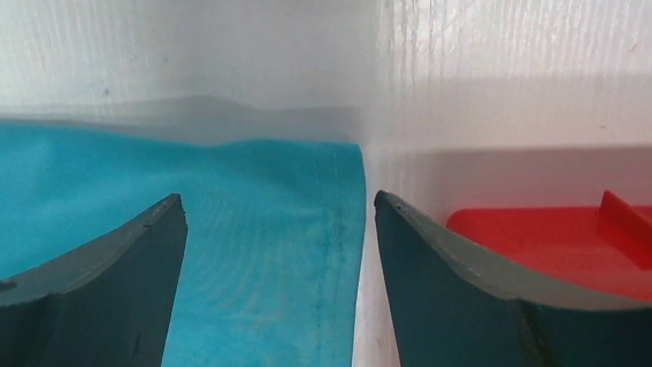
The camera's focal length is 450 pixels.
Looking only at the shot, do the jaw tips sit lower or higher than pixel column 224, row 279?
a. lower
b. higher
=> b. higher
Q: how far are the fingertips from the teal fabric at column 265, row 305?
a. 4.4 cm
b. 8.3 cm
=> b. 8.3 cm
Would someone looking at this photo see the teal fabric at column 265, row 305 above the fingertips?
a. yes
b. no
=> b. no
